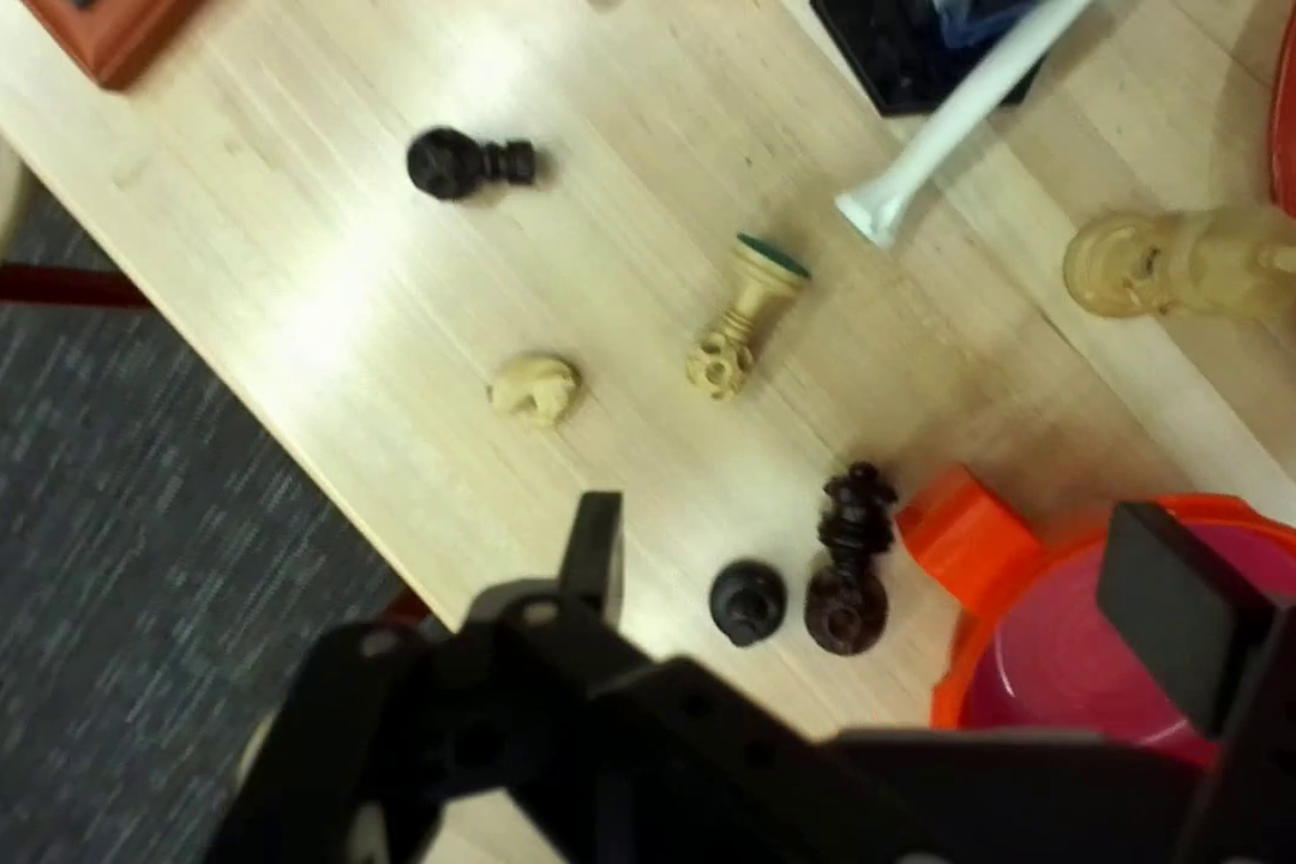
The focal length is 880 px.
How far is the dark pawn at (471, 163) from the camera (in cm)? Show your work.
True size ≈ 4.6 cm
Endpoints: (407, 163), (535, 163)
Size in pixels = 535 - 407 = 128 px
Depth = focal length · true size / size in pixels = 880 · 4.6 / 128 = 31.6 cm
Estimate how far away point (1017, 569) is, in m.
0.267
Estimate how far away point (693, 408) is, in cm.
34.2
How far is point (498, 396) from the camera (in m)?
0.338
